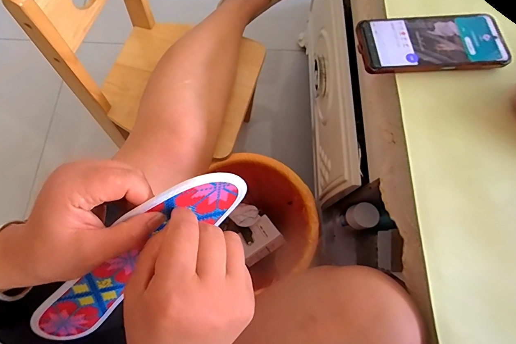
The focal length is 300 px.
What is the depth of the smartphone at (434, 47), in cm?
37.0
